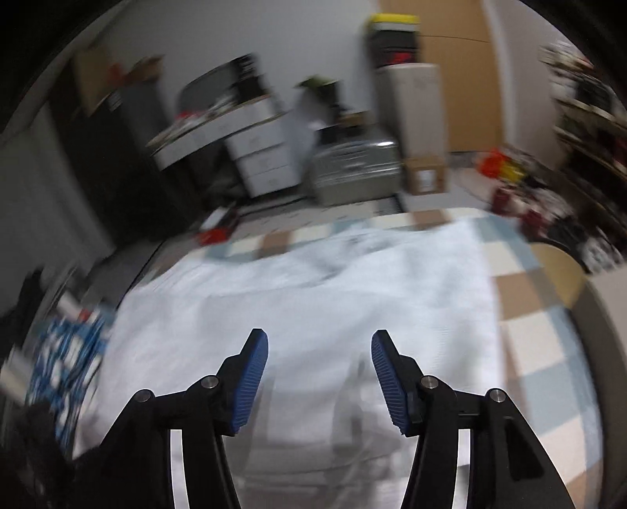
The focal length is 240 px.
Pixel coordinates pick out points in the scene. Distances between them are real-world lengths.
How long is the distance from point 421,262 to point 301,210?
4.103 feet

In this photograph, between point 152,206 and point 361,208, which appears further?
point 152,206

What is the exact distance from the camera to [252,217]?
4.998 ft

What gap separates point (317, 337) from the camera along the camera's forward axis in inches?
7.73

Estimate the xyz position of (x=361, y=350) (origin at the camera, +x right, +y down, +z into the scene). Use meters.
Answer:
(0.033, 0.060, 0.179)

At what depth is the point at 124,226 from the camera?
1661 mm

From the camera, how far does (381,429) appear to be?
13.4 centimetres

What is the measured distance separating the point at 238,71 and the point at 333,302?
1498 millimetres

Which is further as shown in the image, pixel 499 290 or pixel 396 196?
pixel 396 196

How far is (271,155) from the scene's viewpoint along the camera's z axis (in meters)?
1.32

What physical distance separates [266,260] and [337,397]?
209 millimetres

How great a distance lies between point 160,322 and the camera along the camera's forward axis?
0.26 meters

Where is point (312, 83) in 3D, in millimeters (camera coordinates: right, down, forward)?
(-43, -1161, 1156)

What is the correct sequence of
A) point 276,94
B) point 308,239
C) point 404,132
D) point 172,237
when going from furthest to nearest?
point 172,237 → point 276,94 → point 404,132 → point 308,239

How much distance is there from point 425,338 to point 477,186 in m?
1.38

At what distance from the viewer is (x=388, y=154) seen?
1056 millimetres

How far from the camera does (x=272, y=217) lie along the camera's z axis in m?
1.44
